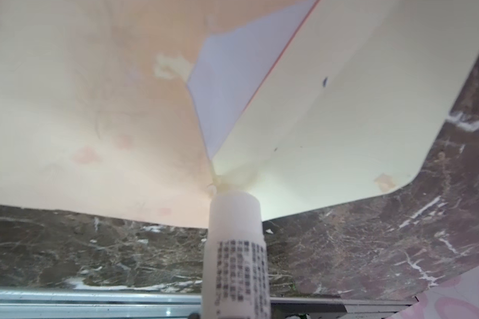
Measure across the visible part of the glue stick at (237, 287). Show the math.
Physical size ≈ 2.4 cm
Edges: (201, 287), (269, 287)
Size in pixels = 269 - 201 = 68 px
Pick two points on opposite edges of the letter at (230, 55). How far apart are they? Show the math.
Physical size ≈ 2.4 cm
Edges: (207, 39), (264, 78)
Size in pixels = √((264 - 207)² + (78 - 39)²) = 69 px
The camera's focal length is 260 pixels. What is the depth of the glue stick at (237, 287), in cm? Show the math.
Depth = focal length · physical size / size in pixels = 260 · 2.4 / 68 = 9.2 cm
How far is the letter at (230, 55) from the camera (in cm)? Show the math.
Depth = focal length · physical size / size in pixels = 260 · 2.4 / 69 = 9.0 cm
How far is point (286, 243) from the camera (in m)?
0.185
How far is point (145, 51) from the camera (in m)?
0.076
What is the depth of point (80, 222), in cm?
12.2
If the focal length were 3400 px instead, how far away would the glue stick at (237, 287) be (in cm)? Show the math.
Depth = focal length · physical size / size in pixels = 3400 · 2.4 / 68 = 120.0 cm
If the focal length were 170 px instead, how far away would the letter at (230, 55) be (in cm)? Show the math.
Depth = focal length · physical size / size in pixels = 170 · 2.4 / 69 = 5.9 cm
